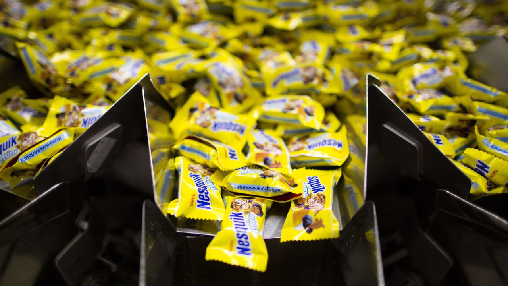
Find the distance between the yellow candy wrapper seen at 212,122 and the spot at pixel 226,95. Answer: 38 mm
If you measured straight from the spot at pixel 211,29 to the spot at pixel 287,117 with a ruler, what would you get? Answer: 126 mm
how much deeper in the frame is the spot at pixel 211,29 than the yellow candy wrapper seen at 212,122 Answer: 68 mm
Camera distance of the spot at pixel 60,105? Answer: 262 mm
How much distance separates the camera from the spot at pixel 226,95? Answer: 290 mm
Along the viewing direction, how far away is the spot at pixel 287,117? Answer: 270 mm
